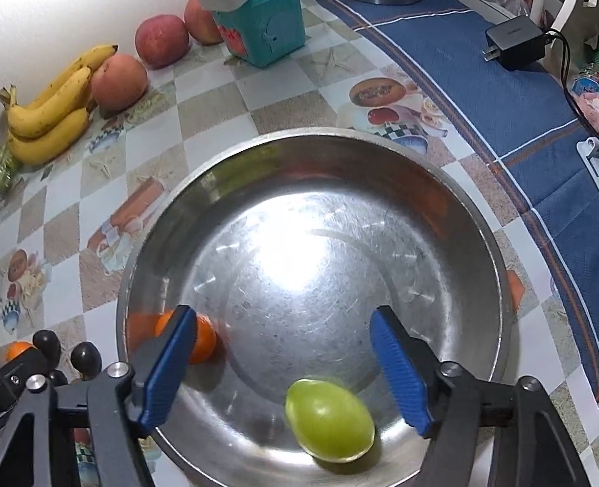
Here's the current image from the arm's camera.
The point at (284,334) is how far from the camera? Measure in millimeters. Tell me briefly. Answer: Somewhere near 177 mm.
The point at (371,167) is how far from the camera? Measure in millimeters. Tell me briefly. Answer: Somewhere near 186 mm.
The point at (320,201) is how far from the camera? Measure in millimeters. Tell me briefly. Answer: Somewhere near 203 mm.
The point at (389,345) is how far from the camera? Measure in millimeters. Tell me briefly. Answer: Somewhere near 90 mm.
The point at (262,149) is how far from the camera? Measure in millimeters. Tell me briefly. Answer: Somewhere near 193 mm.
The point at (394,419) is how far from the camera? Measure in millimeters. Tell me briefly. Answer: Somewhere near 146 mm.
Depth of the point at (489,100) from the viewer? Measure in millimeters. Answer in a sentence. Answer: The camera is 215 mm from the point at (489,100).
